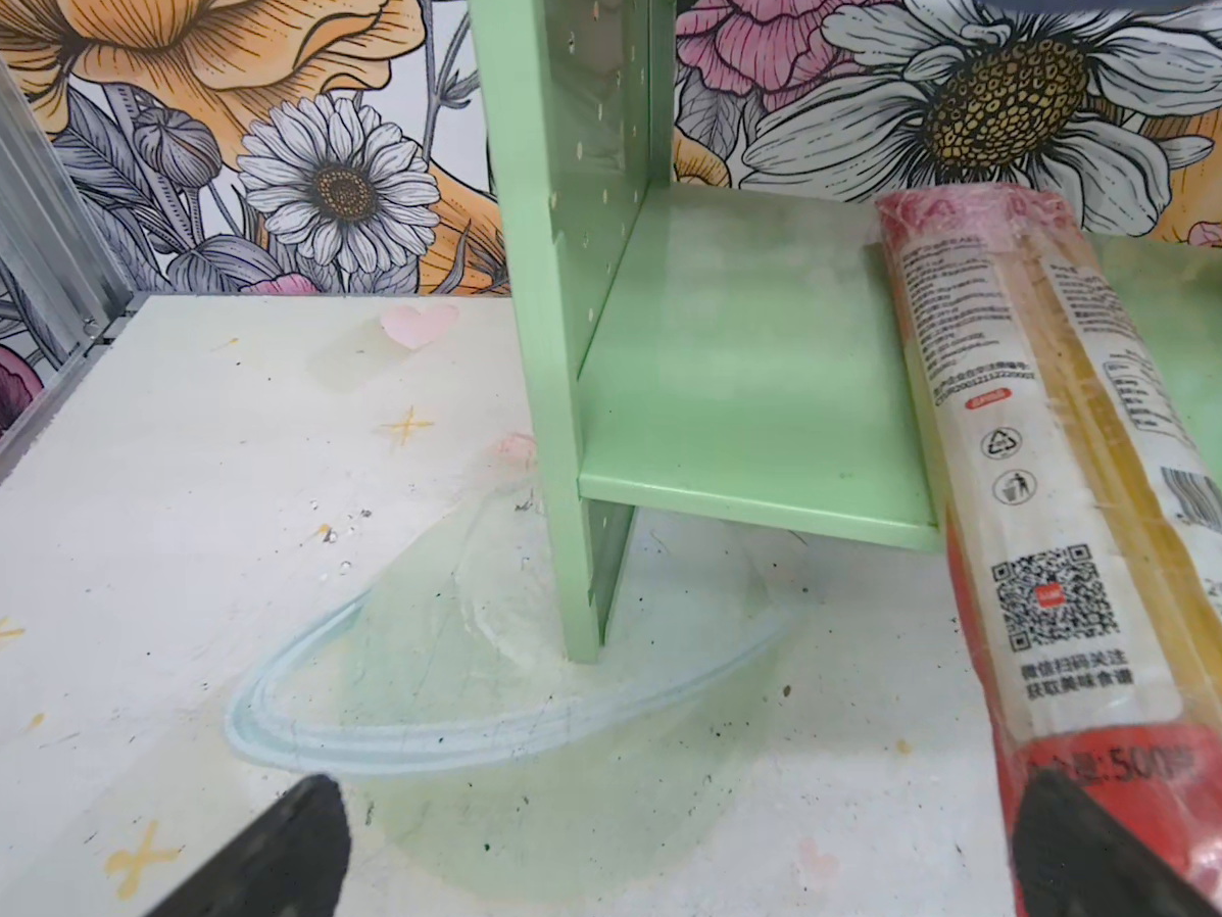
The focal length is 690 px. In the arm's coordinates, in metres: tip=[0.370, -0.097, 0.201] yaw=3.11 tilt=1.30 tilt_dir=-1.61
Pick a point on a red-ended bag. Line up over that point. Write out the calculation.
Red-ended bag: pixel (1108, 524)
Spot straight below the gripper: below the image
Offset right in the image: about 0.107 m
Offset up in the image: about 0.073 m
Image right, in the arm's axes = (cos(yaw), sin(yaw)) = (cos(3.11), sin(3.11)) = (-1.000, 0.032)
Image up, in the arm's axes = (-sin(yaw), cos(yaw)) = (-0.032, -1.000)
Move = offset right * image right + offset up * image up = 0.107 * (-1.000, 0.032) + 0.073 * (-0.032, -1.000) = (-0.109, -0.070) m
Target = tip + move = (0.370, -0.097) + (-0.109, -0.070) = (0.261, -0.167) m
Length of the move = sqrt((-0.109)^2 + (-0.070)^2) = 0.130 m
Lined up already (within 0.02 m)? 0.130 >= 0.02, so no
